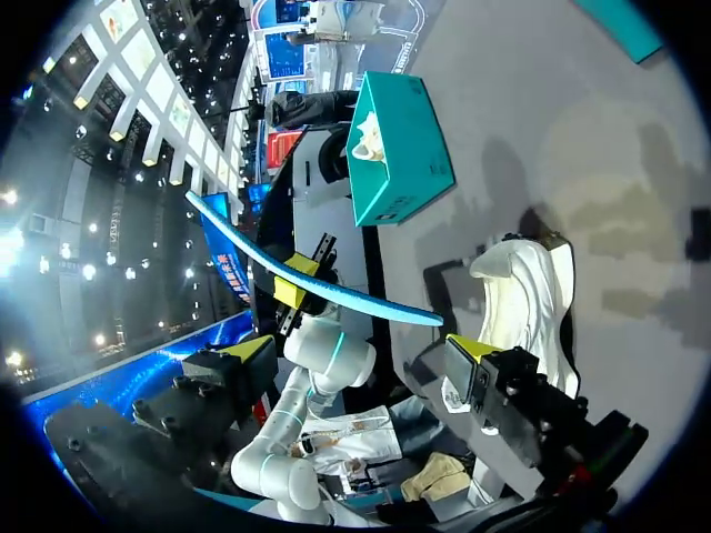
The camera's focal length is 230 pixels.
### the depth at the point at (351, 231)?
278.3 centimetres

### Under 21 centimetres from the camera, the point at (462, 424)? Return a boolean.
False

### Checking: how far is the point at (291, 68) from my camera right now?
533.8 centimetres

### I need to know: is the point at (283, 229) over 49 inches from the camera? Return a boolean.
True

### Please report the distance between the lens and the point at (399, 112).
41.3 centimetres

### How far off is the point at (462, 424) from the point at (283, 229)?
263.8 centimetres

